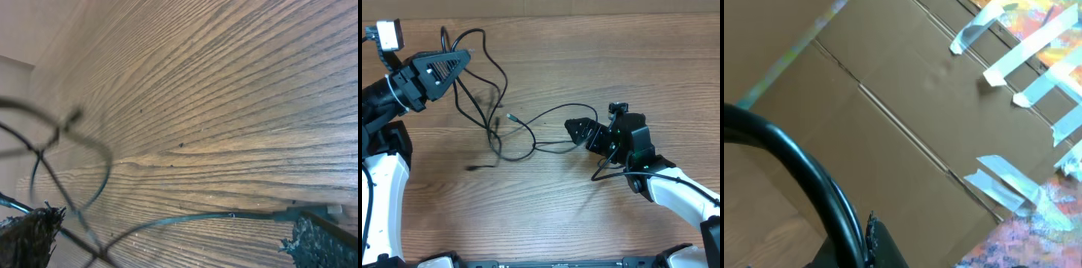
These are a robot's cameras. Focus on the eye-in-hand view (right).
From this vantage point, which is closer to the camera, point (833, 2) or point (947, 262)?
point (833, 2)

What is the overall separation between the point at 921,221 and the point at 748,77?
677 mm

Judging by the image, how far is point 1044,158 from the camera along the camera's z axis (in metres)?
1.038

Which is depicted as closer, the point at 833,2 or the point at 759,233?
the point at 759,233

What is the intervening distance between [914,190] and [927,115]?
23.3 cm

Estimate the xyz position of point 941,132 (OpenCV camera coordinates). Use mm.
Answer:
(113, -7, 1033)

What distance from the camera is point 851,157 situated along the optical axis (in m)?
1.046

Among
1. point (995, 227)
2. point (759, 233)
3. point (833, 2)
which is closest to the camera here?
point (759, 233)

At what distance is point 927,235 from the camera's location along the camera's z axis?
105.4 centimetres

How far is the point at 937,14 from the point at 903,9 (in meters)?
0.104

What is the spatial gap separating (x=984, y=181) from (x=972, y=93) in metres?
0.264

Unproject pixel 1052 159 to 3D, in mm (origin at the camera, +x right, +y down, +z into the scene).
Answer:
(435, 74, 1039)

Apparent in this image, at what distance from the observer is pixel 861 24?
101.9 cm

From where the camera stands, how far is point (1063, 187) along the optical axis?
105.0cm

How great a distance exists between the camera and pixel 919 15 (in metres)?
1.013

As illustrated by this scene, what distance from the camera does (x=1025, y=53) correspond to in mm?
1022

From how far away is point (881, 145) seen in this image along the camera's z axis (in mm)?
1040

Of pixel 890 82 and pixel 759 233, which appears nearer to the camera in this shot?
pixel 759 233

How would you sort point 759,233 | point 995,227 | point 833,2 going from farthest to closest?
point 995,227 → point 833,2 → point 759,233

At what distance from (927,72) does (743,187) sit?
634 mm

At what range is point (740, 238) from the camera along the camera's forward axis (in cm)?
74.6

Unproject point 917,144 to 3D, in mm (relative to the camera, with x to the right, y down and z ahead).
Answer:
(42, 30, 1038)

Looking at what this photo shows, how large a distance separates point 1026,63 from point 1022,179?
341 millimetres
